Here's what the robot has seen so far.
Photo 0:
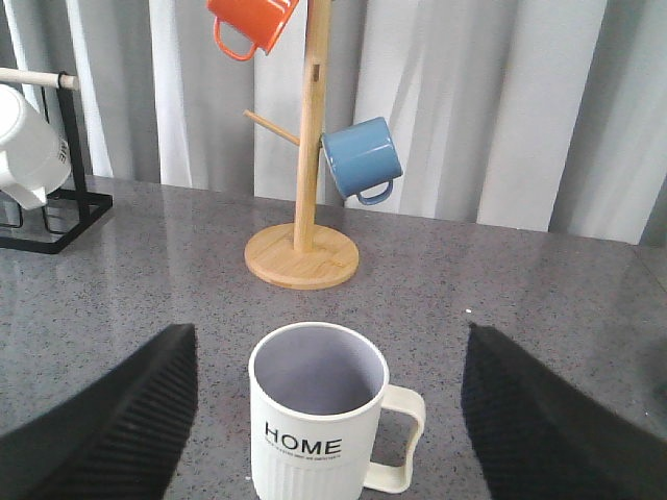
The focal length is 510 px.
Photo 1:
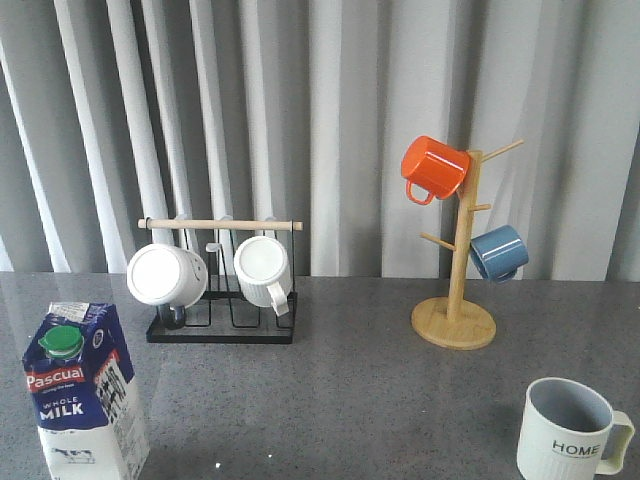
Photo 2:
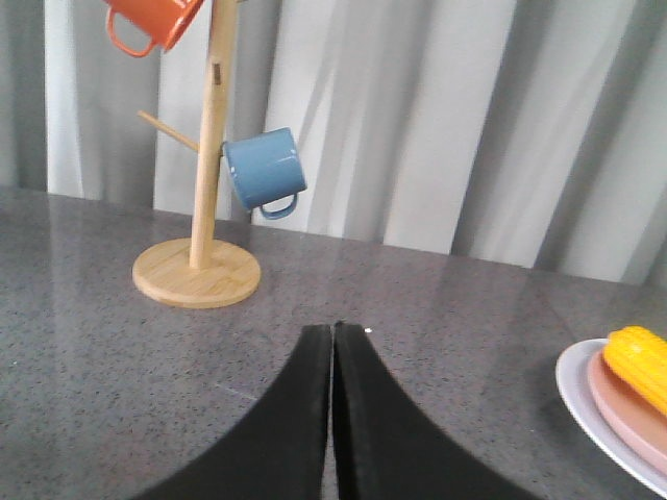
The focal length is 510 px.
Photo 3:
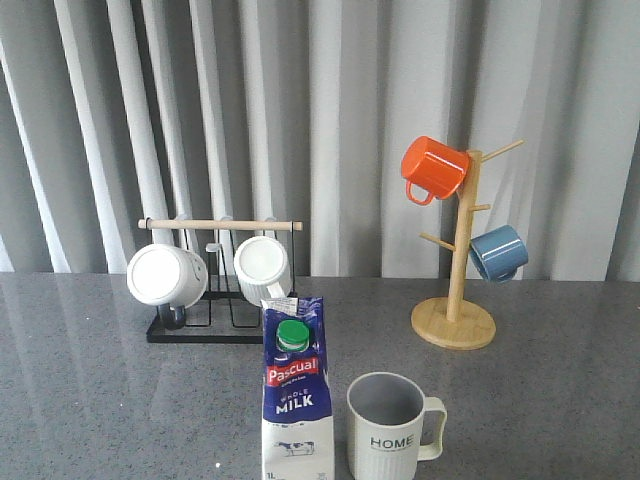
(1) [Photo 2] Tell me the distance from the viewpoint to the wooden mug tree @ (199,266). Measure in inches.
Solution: Roughly 21.4 inches from the viewpoint.
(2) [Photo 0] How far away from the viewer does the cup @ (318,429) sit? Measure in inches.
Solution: The camera is 10.8 inches from the cup @ (318,429).
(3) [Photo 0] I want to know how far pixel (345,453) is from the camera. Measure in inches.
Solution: The depth is 11.4 inches.
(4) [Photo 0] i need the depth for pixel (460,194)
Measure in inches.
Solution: About 28.1 inches from the camera.
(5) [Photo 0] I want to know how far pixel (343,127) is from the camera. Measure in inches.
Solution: I'd estimate 27.7 inches.
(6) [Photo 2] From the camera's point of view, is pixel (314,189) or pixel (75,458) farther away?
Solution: Pixel (314,189) sits farther back.
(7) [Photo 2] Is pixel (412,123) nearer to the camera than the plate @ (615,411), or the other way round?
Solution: The plate @ (615,411) is closer.
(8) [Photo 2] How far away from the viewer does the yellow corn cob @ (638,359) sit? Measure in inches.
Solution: The yellow corn cob @ (638,359) sits about 16.8 inches away.
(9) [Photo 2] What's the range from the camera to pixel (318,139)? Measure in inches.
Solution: Somewhere near 25.4 inches.
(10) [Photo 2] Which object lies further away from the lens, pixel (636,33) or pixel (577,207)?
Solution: It would be pixel (577,207).
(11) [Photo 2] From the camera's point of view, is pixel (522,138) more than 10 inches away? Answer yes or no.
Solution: yes
